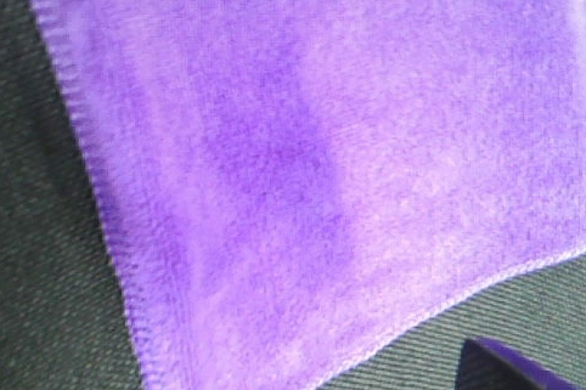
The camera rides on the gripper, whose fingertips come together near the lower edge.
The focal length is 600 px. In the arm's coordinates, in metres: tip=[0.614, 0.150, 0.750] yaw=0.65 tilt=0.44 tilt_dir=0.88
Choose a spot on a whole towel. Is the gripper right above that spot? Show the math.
Whole towel: pixel (330, 150)
Where the gripper would land: (180, 346)
Gap right in the image ≈ 0.039 m
Gap up in the image ≈ 0.043 m
Image right, in the arm's axes = (cos(yaw), sin(yaw)) = (cos(0.65), sin(0.65)) = (0.796, 0.605)
Image up, in the arm's axes = (-sin(yaw), cos(yaw)) = (-0.605, 0.796)
Move = gap right * image right + gap up * image up = 0.039 * (0.796, 0.605) + 0.043 * (-0.605, 0.796) = (0.005, 0.058) m
New position = tip + move = (0.614, 0.150) + (0.005, 0.058) = (0.619, 0.208) m
Length of the move = sqrt(0.005^2 + 0.058^2) = 0.058 m
Lined up (within 0.02 m)? 0.058 >= 0.02, so no
